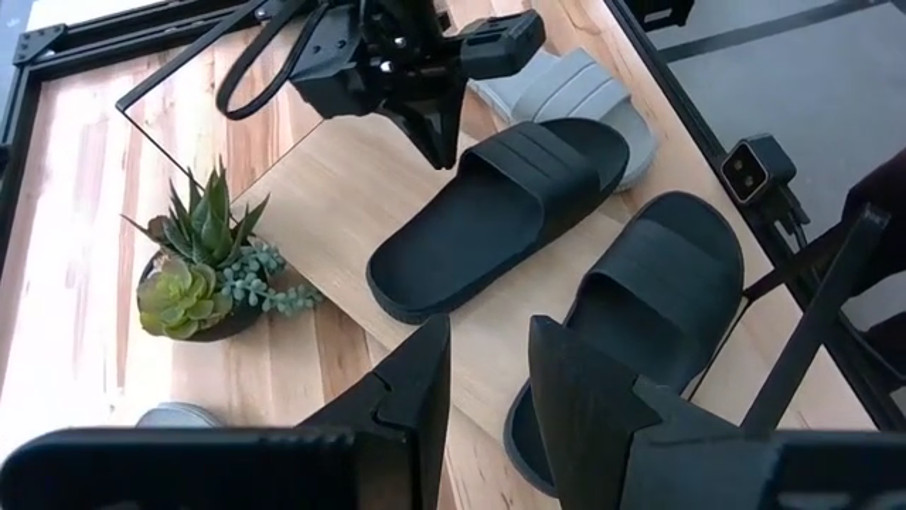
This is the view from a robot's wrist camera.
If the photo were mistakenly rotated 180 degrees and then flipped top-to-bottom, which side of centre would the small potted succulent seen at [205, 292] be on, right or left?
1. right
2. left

1

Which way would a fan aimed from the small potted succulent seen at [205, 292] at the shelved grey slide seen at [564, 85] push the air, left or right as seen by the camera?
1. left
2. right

2

